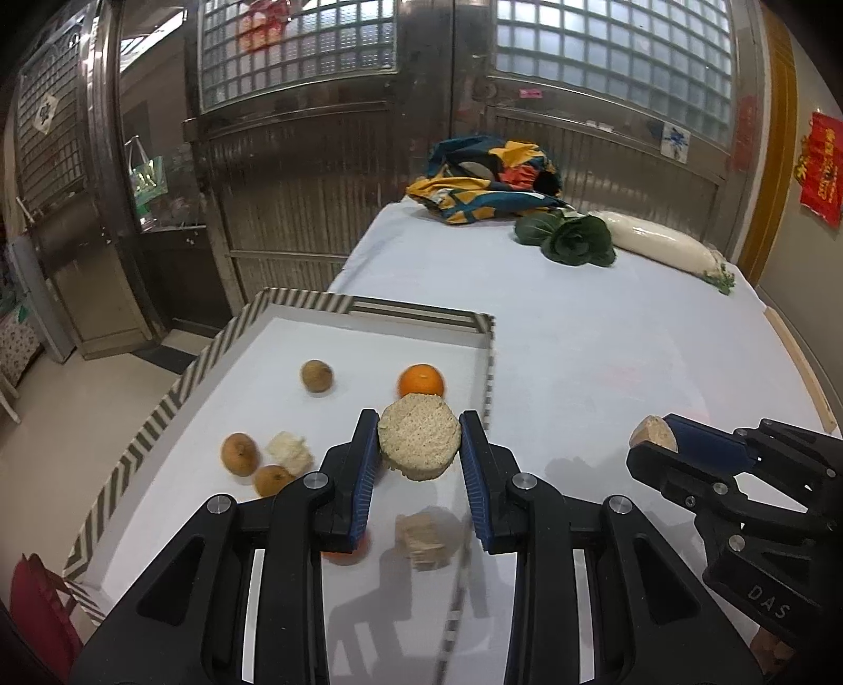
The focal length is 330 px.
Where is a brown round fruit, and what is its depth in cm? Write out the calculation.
Location: (317, 375)
Endpoints: (300, 376), (334, 376)
Size in the image = 334 − 300 = 34 px
Real size ≈ 2.6 cm
Distance from the camera = focal length × real size ÷ size in the image = 330 × 2.6 ÷ 34 = 25.2 cm
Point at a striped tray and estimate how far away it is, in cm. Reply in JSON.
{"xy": [158, 419], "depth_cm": 17.6}
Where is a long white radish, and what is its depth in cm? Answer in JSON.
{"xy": [658, 248], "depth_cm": 44.9}
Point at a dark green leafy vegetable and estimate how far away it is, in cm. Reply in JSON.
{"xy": [577, 240], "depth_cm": 44.4}
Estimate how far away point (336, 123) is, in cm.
63.8
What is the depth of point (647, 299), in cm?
36.7
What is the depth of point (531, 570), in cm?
5.1
